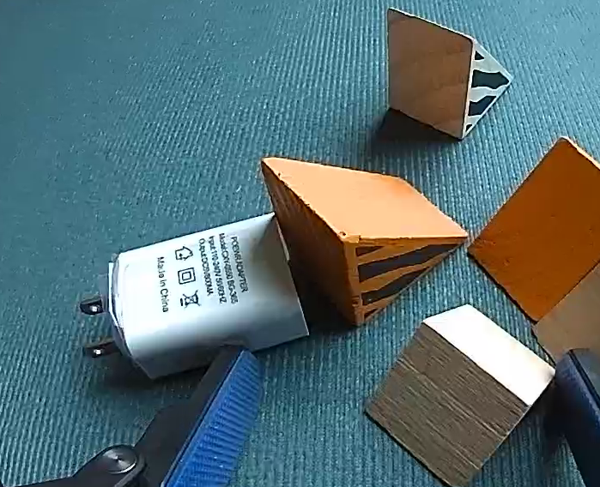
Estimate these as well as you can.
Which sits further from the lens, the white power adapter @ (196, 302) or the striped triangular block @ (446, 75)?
The striped triangular block is further.

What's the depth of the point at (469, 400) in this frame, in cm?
Roughly 10.2 cm.

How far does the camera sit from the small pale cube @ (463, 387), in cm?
Approximately 10.2 cm.

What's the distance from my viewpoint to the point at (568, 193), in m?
That's 0.119 m.

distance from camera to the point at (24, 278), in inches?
I'd say 6.3 in.

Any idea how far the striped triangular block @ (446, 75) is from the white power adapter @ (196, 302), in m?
Somewhere around 0.097 m.

